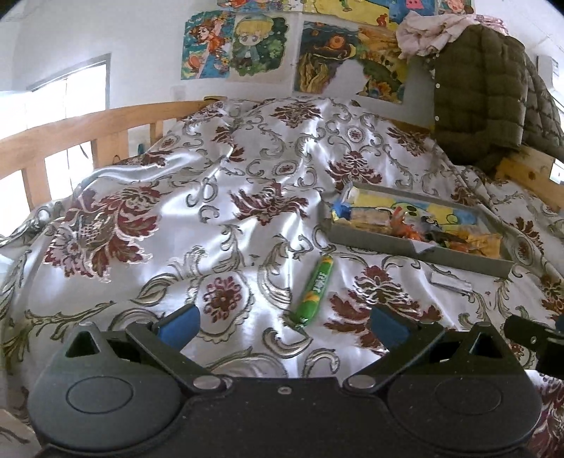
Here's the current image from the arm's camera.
Let me know the depth of the green candy stick seen at (314, 289).

28.2 cm

Let me know the depth of the rice cracker pack seen at (368, 216).

46.3 cm

Let me know the depth of the small white packet seen at (451, 283).

33.0 cm

Let me know the depth of the wooden bed rail seen at (87, 129).

34.9 cm

